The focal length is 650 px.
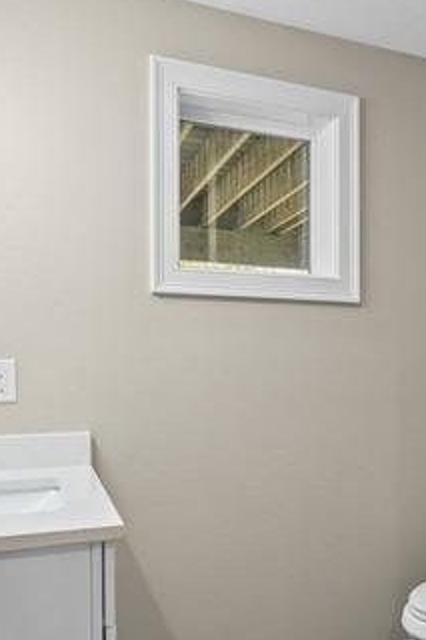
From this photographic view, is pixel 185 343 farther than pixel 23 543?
Yes

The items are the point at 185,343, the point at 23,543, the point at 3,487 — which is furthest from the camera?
the point at 185,343

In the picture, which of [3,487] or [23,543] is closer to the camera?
[23,543]

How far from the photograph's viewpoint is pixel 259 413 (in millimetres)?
2267

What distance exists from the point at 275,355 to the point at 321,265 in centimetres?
42

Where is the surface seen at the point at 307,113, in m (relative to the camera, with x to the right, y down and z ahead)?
(0.36, -0.74, 2.42)

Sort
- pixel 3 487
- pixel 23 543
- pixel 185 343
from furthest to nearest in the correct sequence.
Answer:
1. pixel 185 343
2. pixel 3 487
3. pixel 23 543

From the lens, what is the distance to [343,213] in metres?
2.39

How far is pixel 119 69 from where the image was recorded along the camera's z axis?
223 cm

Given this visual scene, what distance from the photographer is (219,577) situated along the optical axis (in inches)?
85.2

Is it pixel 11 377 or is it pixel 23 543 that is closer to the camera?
pixel 23 543

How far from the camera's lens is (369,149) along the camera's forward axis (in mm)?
2457

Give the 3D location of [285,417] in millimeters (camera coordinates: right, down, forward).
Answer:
(267, 354, 2292)

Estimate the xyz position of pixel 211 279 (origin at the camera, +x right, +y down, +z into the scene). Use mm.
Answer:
(9, -126, 2243)

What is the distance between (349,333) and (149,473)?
2.88 ft

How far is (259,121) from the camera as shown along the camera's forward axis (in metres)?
2.46

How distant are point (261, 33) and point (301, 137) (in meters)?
0.37

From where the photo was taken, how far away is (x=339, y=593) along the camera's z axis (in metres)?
2.28

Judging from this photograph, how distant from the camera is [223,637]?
2144 mm

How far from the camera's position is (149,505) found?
2127 mm

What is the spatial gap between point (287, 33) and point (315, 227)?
0.67 m

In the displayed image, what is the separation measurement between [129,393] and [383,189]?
3.97 feet

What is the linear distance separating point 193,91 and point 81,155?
0.44 meters
